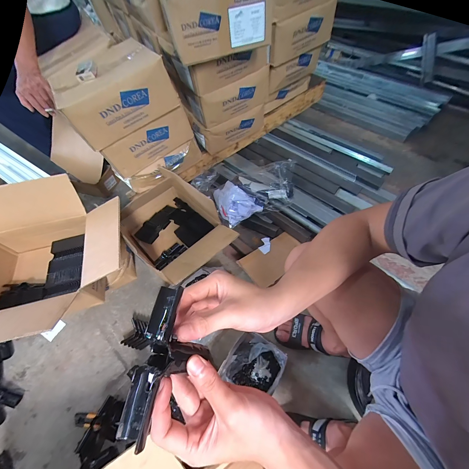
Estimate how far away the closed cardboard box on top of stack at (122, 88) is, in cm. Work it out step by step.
Opposite edges: (59, 112), (160, 56)
Real size ~ 36.2 cm
Apparent size = sqrt((160 - 59)**2 + (112 - 56)**2) = 115 px
Focal length ~ 220 px
Distance = focal length * real size / apparent size = 220 * 36.2 / 115 = 69.3 cm
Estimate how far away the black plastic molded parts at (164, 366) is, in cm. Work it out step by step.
Opposite edges: (181, 287), (136, 454)
Real size ~ 17.4 cm
Apparent size = sqrt((181 - 136)**2 + (454 - 287)**2) = 173 px
Distance = focal length * real size / apparent size = 220 * 17.4 / 173 = 22.1 cm
